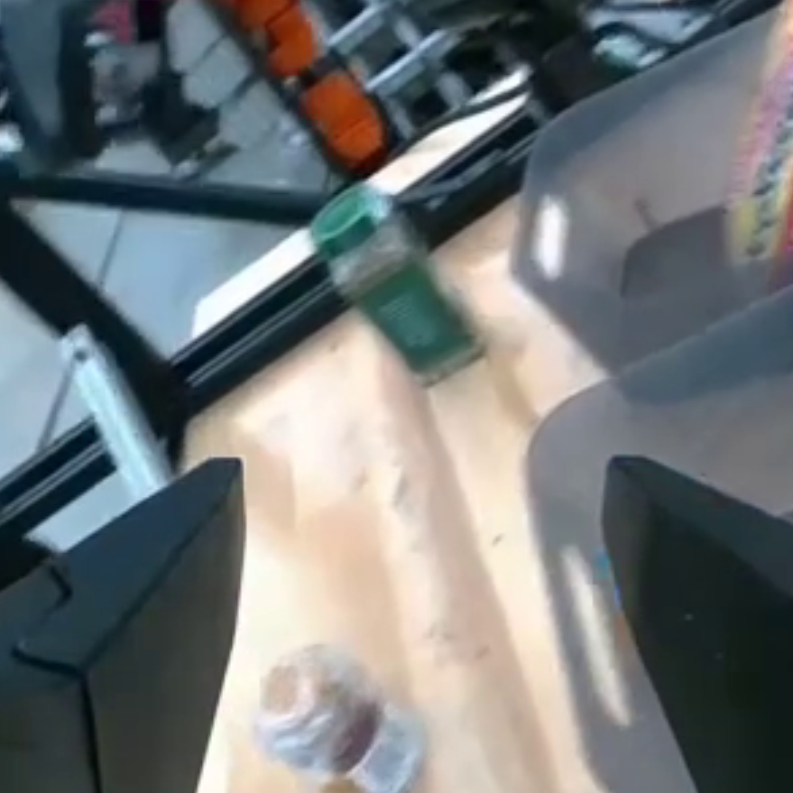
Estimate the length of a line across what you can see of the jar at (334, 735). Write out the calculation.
Actual span ≈ 3.7 cm
Edge pixels: (300, 772), (377, 692)
Apparent span = sqrt((377 - 300)^2 + (772 - 692)^2) = 111 px
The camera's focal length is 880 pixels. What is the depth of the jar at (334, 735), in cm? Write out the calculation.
Distance = focal length * actual span / apparent span = 880 * 3.7 / 111 = 29.3 cm
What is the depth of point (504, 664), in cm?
33.1
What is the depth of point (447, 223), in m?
0.59
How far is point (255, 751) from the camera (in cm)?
38.0
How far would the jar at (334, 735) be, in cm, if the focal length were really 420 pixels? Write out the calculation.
Distance = focal length * actual span / apparent span = 420 * 3.7 / 111 = 14.0 cm
